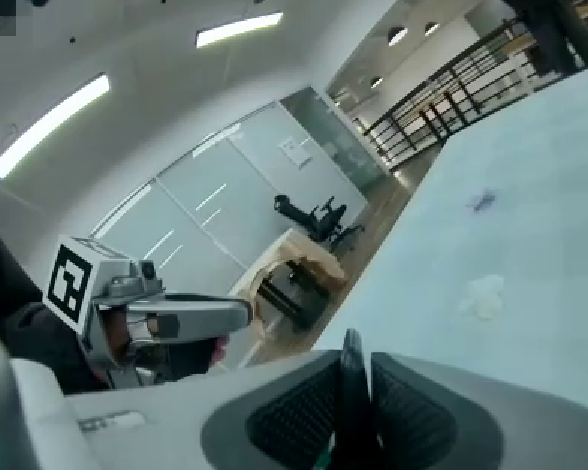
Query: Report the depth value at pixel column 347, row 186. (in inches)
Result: 147.1 inches
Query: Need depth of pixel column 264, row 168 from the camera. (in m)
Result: 3.269 metres
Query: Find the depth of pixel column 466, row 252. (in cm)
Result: 18.8 centimetres
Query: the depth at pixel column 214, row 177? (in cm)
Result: 302.6 centimetres
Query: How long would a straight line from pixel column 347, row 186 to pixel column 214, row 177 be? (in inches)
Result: 82.3 inches
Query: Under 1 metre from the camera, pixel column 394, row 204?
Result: nope
